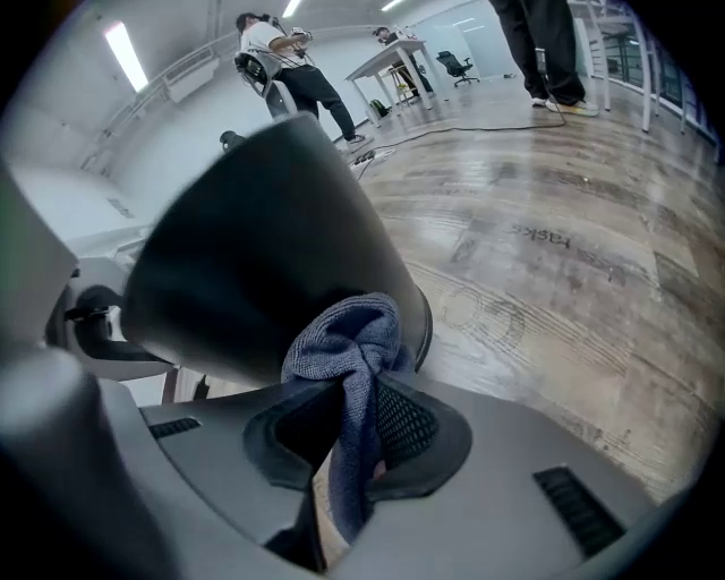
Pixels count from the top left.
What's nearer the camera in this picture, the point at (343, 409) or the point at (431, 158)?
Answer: Going with the point at (343, 409).
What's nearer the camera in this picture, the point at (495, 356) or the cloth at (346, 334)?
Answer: Going with the cloth at (346, 334).
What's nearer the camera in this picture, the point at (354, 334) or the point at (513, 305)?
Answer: Going with the point at (354, 334).
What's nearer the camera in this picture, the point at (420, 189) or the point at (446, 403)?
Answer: Going with the point at (446, 403).
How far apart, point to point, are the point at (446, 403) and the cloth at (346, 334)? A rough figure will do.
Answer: Just about 3in.
